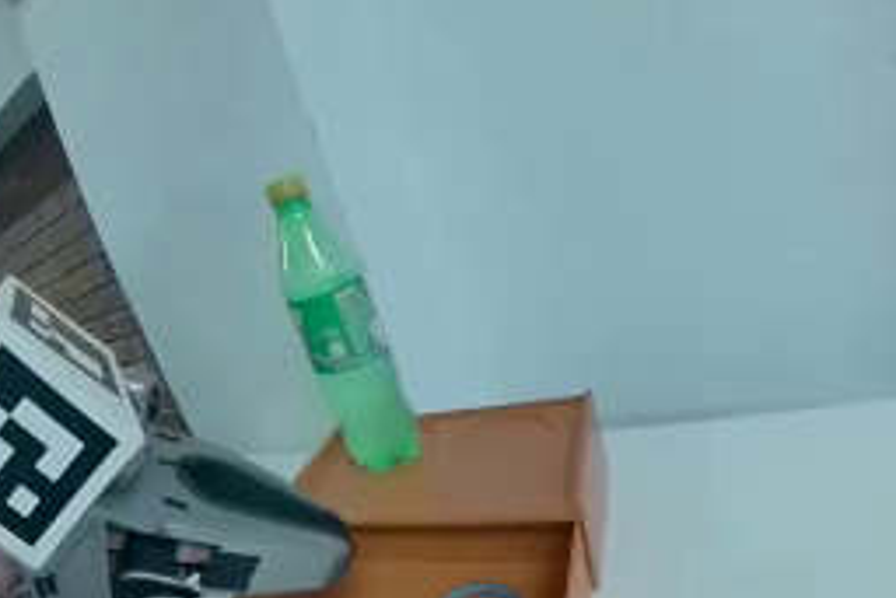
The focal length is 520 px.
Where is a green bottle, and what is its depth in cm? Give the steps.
Position in the image: (327, 292)
Edges: (280, 178), (395, 464)
Span in pixels = sqrt((395 - 280)^2 + (464 - 178)^2) = 308 px
Actual span ≈ 23.6 cm
Distance = focal length * actual span / span in pixels = 520 * 23.6 / 308 = 39.8 cm
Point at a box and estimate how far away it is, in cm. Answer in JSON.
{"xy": [505, 494], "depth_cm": 34.9}
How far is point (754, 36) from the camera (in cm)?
43.6
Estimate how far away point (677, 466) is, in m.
0.41
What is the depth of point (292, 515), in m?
0.26
